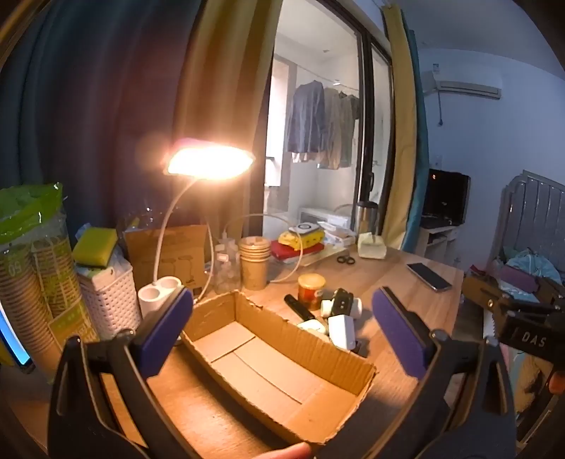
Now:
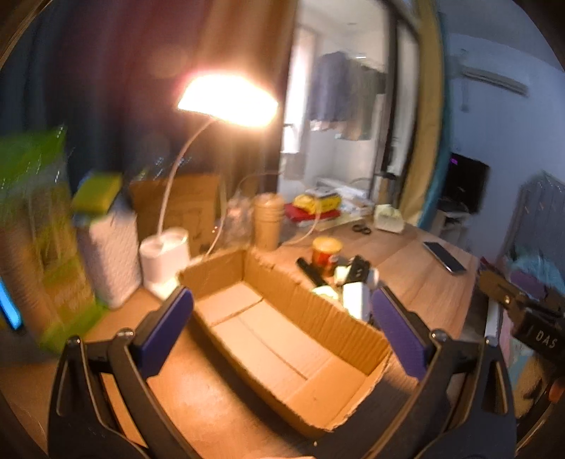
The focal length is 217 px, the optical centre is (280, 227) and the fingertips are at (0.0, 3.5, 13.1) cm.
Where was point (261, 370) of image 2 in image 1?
[259, 399]
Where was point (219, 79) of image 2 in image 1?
[201, 150]
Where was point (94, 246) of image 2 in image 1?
[97, 293]
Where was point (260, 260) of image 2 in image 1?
[250, 300]
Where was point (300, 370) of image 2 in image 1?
[295, 396]
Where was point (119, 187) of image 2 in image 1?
[116, 239]
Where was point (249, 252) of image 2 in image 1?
[239, 293]
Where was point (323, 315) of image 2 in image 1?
[311, 347]
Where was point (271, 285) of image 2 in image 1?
[262, 323]
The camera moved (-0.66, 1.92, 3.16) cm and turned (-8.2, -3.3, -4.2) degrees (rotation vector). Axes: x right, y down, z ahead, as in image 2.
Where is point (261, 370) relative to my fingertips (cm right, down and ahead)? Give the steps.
In image 1: (259, 399)
Lens distortion: too large to triangulate
Estimated depth ≈ 21.3 cm
Right of the camera ≈ -2.2 cm
Down from the camera ≈ 16.7 cm
Offset = (right, down, depth) - fingertips = (-2.2, 16.7, 21.3) - (0.0, 3.5, 13.1) = (-2.2, 13.2, 8.2) cm
If I closed now, would that point be between the fingertips? no
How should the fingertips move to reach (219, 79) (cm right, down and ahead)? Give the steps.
In image 1: (201, 150)
Lens distortion: too large to triangulate
Estimated depth ≈ 15.4 cm
Right of the camera ≈ -5.4 cm
Down from the camera ≈ -13.2 cm
Offset = (right, down, depth) - fingertips = (-5.4, -13.2, 15.4) - (0.0, 3.5, 13.1) = (-5.4, -16.7, 2.3) cm
If I closed now, would that point be between the fingertips? no
